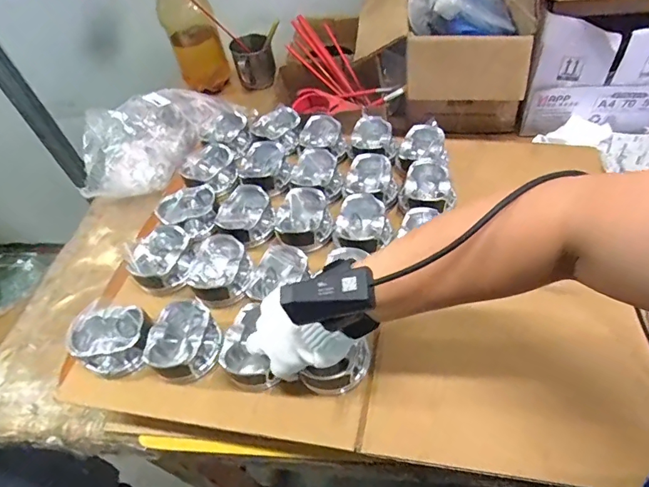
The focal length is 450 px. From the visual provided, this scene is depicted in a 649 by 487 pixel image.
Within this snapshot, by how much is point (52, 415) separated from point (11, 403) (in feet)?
0.263

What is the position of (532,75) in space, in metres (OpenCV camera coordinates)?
(0.349, -0.282, 0.730)

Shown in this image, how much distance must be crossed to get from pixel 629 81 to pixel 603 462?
1.975 ft

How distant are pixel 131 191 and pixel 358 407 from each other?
0.580 meters

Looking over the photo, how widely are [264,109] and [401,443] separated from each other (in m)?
0.827

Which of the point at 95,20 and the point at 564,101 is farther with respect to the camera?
the point at 95,20

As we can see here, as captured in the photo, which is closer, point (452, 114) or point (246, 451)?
point (246, 451)

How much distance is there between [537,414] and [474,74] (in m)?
0.524

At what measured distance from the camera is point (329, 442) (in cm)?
45.2

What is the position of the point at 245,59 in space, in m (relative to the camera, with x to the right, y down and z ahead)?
(-0.166, -0.393, 0.985)

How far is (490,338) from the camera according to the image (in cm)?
49.3

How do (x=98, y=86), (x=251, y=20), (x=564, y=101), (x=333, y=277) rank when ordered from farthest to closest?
(x=98, y=86)
(x=251, y=20)
(x=564, y=101)
(x=333, y=277)

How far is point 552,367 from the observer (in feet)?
1.561

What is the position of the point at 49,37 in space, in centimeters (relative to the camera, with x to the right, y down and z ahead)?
(-70.3, -53.0, 123.1)

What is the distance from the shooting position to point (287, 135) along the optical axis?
2.444 feet

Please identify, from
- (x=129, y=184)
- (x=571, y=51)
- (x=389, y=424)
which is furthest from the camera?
(x=129, y=184)

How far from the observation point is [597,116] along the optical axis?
75.5 cm

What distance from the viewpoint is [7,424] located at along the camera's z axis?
1.968ft

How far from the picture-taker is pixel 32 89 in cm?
135.1

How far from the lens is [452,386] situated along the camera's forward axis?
46.9 centimetres

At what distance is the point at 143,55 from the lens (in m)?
1.212

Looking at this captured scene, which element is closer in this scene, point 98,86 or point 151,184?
point 151,184

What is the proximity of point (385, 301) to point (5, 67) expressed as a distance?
4.595 feet
